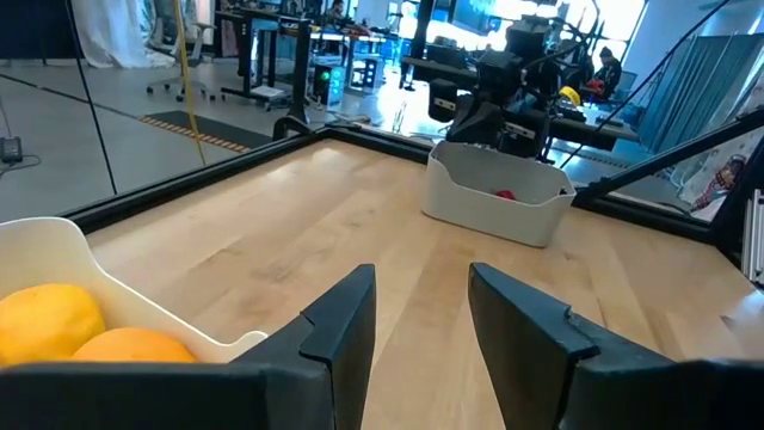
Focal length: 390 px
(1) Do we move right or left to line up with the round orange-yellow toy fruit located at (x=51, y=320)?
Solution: Left.
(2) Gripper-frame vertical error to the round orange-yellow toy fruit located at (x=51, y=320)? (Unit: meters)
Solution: 0.067 m down.
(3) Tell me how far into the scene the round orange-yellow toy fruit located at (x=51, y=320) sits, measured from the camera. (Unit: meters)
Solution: About 0.207 m.
